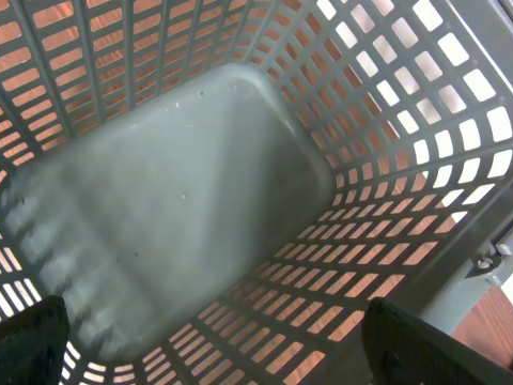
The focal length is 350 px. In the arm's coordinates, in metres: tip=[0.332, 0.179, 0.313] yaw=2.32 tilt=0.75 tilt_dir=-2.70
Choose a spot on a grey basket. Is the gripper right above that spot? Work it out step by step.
Grey basket: at (404, 83)
Where the gripper would land: (136, 290)
Error right in the picture ≈ 0.193 m
Error up in the picture ≈ 0.169 m
Picture right, in the arm's axes = (cos(yaw), sin(yaw)) = (cos(2.32), sin(2.32)) = (-0.681, 0.732)
Picture up, in the arm's axes = (-sin(yaw), cos(yaw)) = (-0.732, -0.681)
Move = error right × picture right + error up × picture up = 0.193 × (-0.681, 0.732) + 0.169 × (-0.732, -0.681) = (-0.255, 0.026) m
Goal = tip + move = (0.332, 0.179) + (-0.255, 0.026) = (0.077, 0.205) m
Distance to move = √((-0.255)² + 0.026²) = 0.256 m
Lined up (within 0.02 m)? 0.256 ≥ 0.02, so no
